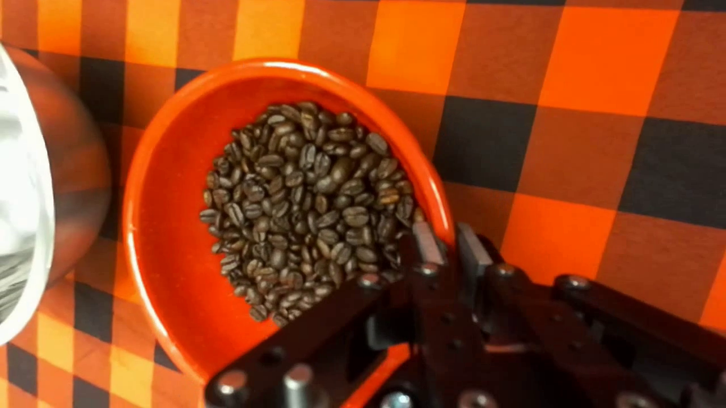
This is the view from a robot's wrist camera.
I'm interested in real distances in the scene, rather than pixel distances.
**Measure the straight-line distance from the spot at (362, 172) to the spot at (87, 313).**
266 millimetres

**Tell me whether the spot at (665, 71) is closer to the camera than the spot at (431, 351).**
nope

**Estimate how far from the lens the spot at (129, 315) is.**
305 millimetres

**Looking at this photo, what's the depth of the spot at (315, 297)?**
208 millimetres

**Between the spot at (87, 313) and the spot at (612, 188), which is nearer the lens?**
the spot at (612, 188)

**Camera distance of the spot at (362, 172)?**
195 millimetres

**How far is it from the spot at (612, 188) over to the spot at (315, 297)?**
145 millimetres

